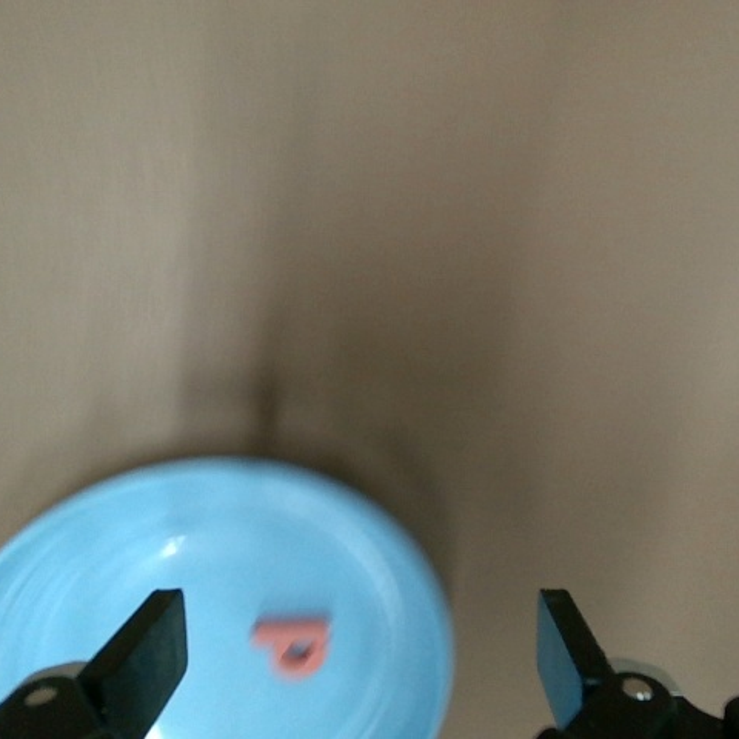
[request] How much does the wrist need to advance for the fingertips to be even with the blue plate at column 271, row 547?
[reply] Estimated 8.4 centimetres.
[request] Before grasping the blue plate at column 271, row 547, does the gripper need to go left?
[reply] yes
